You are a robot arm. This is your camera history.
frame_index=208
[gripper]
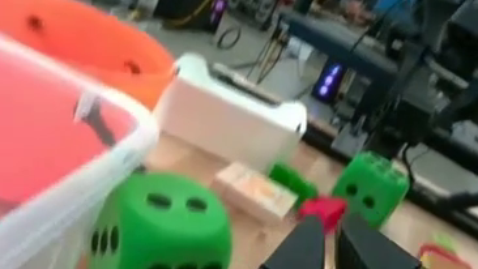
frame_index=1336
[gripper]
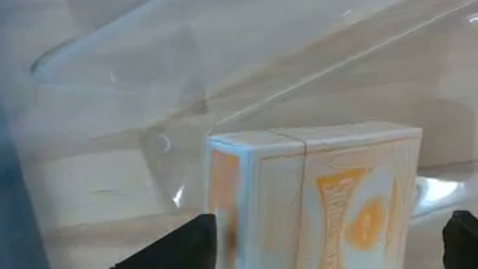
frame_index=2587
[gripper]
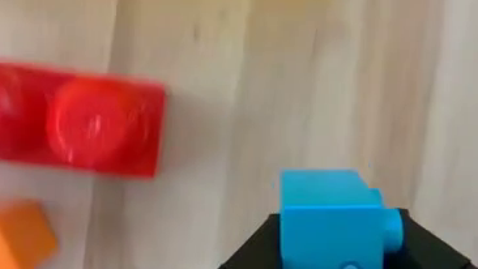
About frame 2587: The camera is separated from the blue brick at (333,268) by 77 mm.
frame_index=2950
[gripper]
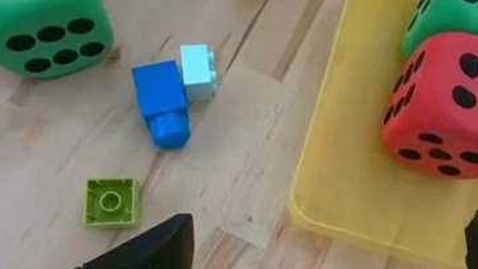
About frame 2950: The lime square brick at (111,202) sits 295 mm from the camera.
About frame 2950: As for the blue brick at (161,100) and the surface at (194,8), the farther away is the surface at (194,8).
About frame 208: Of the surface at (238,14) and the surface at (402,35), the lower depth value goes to the surface at (402,35).
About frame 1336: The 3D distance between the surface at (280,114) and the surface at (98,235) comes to 112 mm.
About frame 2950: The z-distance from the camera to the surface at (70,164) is 321 mm.
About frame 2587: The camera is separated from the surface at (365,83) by 164 mm.
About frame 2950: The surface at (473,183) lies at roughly 328 mm from the camera.
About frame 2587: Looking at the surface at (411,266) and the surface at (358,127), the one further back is the surface at (358,127).
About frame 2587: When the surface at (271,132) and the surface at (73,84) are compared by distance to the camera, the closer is the surface at (73,84).
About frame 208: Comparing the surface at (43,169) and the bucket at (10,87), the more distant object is the surface at (43,169).
